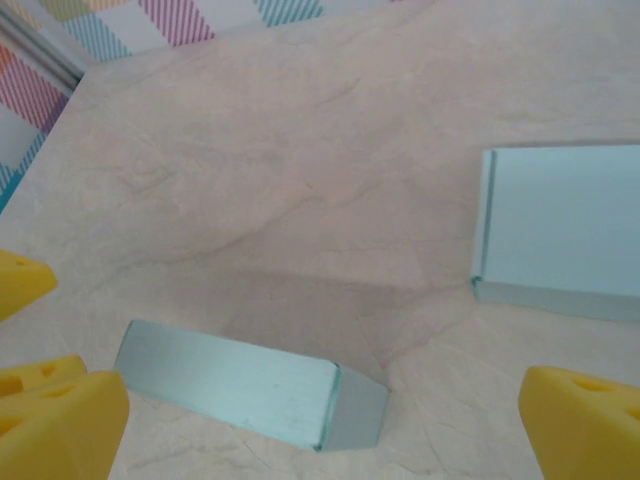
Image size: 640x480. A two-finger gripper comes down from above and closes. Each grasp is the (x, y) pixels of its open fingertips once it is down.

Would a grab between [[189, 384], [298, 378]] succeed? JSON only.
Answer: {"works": false, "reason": "too_narrow"}

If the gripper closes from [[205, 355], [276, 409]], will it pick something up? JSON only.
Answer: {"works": false, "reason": "too_narrow"}

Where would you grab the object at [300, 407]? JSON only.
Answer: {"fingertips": [[222, 435], [253, 330]]}

